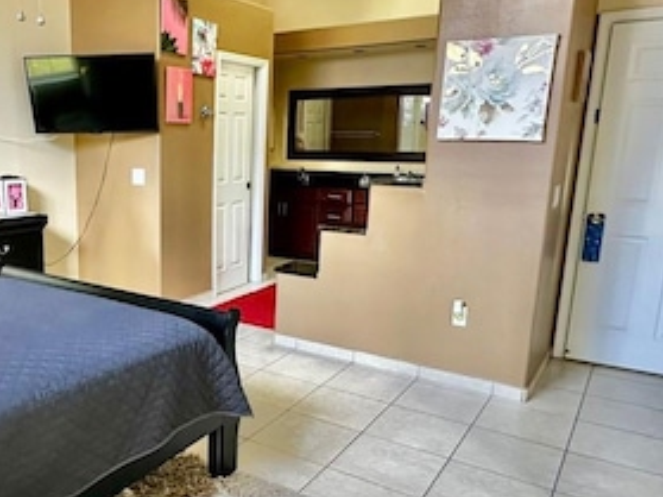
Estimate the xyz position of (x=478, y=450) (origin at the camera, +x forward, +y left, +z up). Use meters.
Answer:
(2.92, -0.60, -0.90)

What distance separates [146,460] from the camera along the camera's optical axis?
6.56ft

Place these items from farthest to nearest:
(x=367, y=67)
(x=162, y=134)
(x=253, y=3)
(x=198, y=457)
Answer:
(x=367, y=67) → (x=253, y=3) → (x=162, y=134) → (x=198, y=457)

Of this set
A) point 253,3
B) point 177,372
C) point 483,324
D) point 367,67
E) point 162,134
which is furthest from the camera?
point 367,67

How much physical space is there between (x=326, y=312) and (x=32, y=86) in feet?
8.26

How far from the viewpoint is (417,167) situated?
6.43m

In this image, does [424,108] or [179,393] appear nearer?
[179,393]

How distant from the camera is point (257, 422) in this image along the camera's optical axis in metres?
2.96

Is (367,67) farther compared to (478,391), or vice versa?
(367,67)

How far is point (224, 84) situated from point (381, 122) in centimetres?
202

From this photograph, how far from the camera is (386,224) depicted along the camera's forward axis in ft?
12.0

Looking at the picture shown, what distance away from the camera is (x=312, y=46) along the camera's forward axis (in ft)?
19.8

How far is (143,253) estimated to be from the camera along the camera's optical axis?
14.4 ft

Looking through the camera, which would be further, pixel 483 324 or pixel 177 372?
pixel 483 324

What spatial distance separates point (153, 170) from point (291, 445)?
7.66 ft

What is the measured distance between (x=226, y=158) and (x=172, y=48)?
114 cm

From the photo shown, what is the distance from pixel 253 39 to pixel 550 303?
3.05 meters

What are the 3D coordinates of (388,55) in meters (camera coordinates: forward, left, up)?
(6.39, -0.46, 1.86)

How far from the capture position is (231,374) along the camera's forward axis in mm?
2305

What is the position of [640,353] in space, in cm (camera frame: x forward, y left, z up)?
(405, -168, -62)

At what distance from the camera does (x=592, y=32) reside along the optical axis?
3.86 m

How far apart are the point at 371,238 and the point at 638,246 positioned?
4.82 feet

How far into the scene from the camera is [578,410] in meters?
3.48
